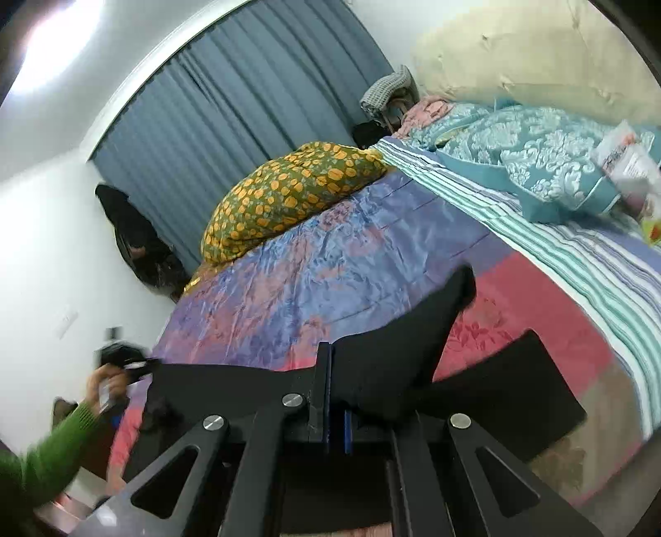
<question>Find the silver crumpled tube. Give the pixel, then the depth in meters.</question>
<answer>I don't see any silver crumpled tube in this image.</answer>
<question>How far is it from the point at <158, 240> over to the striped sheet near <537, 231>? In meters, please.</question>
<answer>It's about 2.759 m.</answer>
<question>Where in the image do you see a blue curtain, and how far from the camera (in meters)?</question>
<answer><248, 103>, 1.737 m</answer>
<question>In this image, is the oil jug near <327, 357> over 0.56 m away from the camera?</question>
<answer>I don't see any oil jug in this image.</answer>
